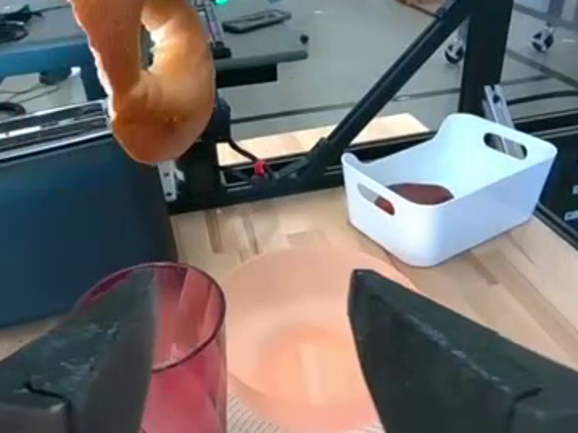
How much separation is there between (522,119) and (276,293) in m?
0.49

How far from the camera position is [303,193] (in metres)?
0.68

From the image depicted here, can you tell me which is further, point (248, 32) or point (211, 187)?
point (248, 32)

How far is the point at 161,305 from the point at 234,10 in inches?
42.73

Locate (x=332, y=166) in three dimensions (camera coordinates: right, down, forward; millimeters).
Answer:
(53, -65, 687)

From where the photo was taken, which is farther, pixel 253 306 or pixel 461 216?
pixel 461 216

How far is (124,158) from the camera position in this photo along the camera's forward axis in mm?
454

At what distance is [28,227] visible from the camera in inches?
17.25

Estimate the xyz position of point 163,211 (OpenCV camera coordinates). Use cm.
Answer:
(-12.7, -0.5, 51.4)

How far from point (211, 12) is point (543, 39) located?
2.79m

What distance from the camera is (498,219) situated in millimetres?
572

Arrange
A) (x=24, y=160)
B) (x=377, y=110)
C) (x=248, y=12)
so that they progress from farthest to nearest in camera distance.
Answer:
(x=248, y=12)
(x=377, y=110)
(x=24, y=160)

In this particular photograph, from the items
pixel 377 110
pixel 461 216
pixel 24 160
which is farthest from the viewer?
pixel 377 110

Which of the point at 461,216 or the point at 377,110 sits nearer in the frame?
the point at 461,216

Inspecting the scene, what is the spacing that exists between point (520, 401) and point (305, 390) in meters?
0.39

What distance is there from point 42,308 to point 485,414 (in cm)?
49.6

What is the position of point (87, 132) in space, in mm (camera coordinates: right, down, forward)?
(-183, -76, 451)

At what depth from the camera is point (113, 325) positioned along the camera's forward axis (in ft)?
0.24

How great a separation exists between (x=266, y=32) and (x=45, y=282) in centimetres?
78.9

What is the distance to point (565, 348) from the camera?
467 mm

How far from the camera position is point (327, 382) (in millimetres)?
438

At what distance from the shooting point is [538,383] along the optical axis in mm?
67

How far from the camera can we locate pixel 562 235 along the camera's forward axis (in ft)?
1.95
